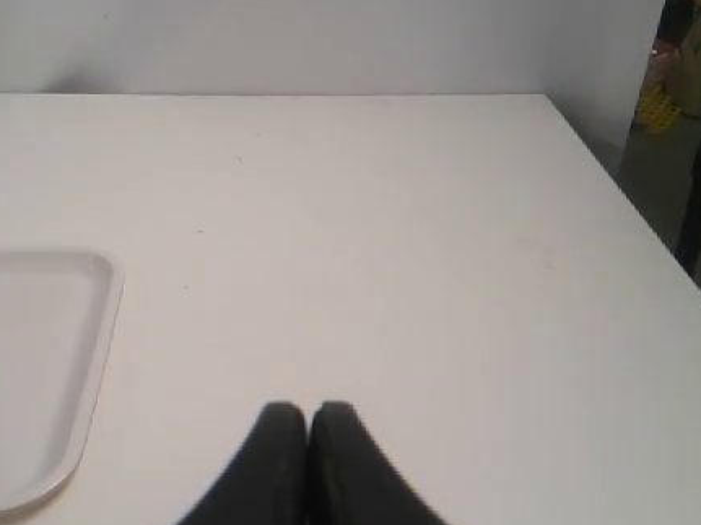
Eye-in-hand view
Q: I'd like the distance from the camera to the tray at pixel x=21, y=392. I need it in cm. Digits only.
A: 38.1
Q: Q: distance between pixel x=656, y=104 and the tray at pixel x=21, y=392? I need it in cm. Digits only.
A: 300.0
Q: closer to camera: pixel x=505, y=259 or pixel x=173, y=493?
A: pixel x=173, y=493
